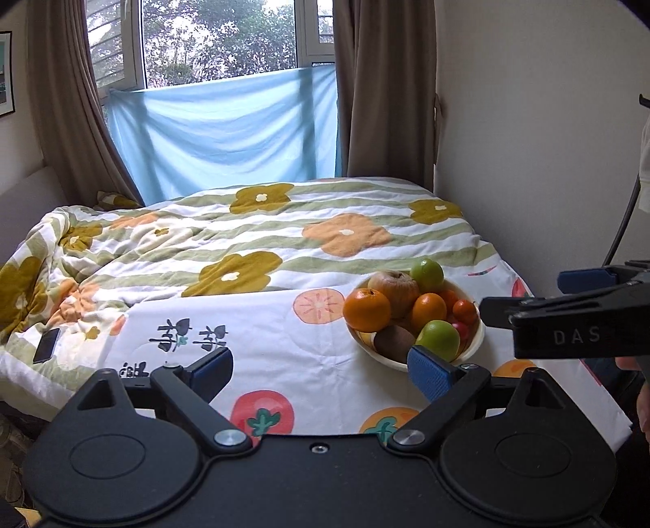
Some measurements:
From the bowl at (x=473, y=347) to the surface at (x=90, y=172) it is 195.6 cm.
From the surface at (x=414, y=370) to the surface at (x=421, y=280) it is 31.1 cm.
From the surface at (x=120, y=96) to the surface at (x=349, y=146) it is 132.5 cm.
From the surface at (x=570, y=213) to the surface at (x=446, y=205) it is 54.1 cm.
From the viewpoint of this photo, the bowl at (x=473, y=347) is 34.4 cm away.
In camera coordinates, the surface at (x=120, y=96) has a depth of 116.3 cm.
